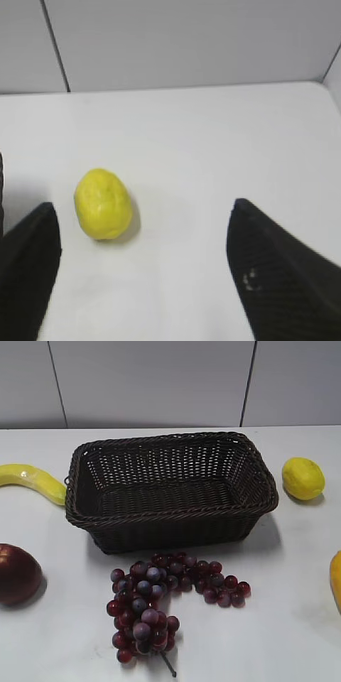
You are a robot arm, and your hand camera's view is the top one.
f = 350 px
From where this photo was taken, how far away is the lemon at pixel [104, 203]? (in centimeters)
35.7 cm

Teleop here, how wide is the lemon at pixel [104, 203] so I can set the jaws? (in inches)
2.3 in

